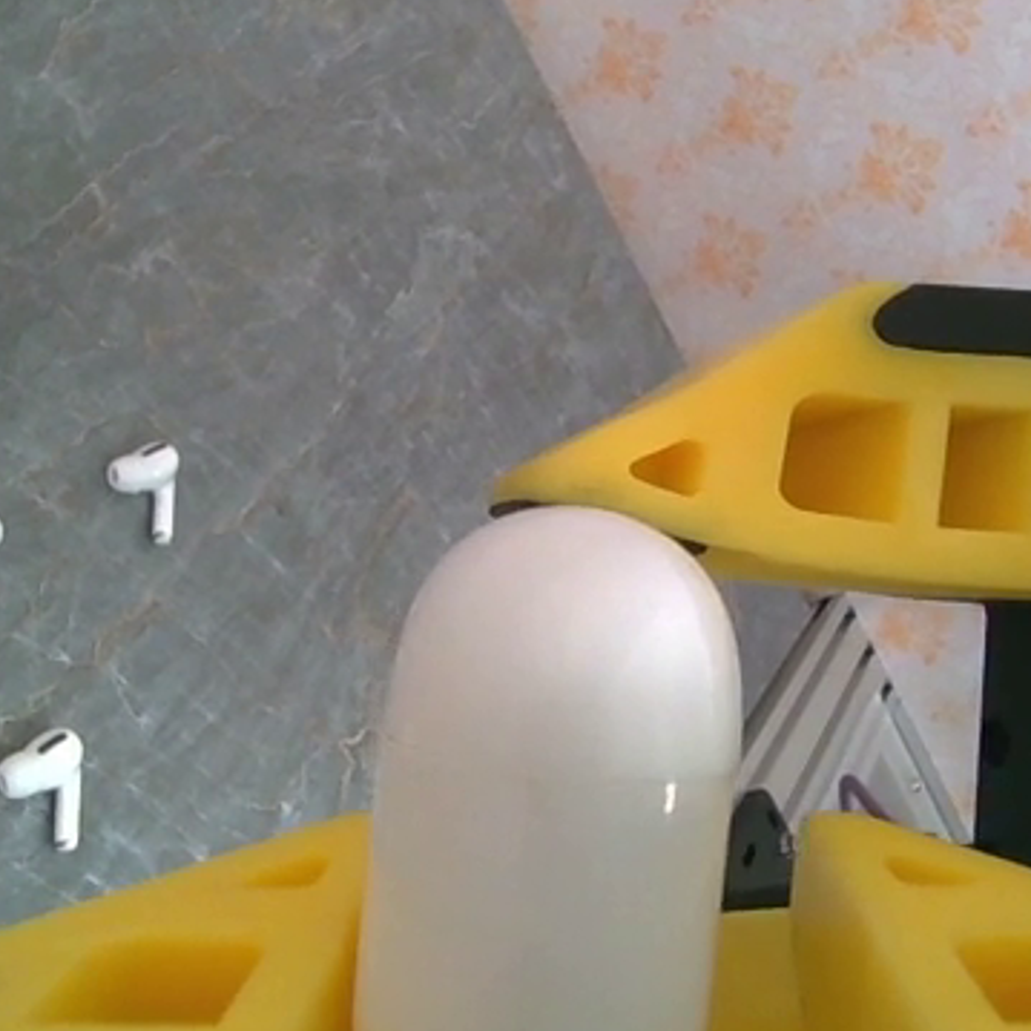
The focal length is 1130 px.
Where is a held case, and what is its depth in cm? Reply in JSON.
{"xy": [541, 874], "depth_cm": 6.1}
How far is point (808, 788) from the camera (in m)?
0.656
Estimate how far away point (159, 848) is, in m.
0.339
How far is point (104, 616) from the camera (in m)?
0.351
